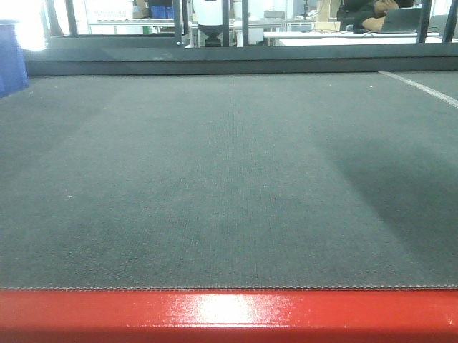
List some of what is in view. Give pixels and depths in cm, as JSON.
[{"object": "white cylindrical machine", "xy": [209, 14], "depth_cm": 290.4}, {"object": "blue plastic bin at left", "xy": [14, 76], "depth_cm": 87.4}]
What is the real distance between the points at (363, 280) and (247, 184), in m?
0.186
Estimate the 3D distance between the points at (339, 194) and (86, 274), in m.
0.267
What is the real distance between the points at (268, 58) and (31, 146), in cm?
71.1
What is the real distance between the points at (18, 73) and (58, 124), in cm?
33.9
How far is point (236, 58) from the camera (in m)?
1.045
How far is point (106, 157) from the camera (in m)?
0.511
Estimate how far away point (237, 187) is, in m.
0.412
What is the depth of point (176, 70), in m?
1.073
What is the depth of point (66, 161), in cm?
50.2
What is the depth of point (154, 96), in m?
0.854
